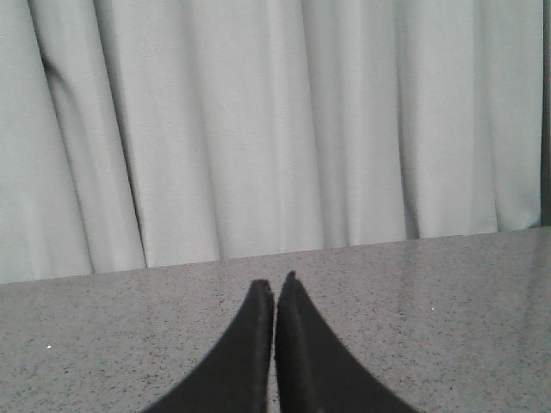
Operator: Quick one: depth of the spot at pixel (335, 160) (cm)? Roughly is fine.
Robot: Roughly 63 centimetres.
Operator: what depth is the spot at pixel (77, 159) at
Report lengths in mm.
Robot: It's 570 millimetres away.
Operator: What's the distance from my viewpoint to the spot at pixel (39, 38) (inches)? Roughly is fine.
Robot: 21 inches from the camera.
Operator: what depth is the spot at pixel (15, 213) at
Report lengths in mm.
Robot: Roughly 562 millimetres.
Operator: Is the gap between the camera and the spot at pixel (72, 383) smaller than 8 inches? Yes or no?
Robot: no
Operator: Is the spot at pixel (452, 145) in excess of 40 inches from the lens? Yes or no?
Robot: no
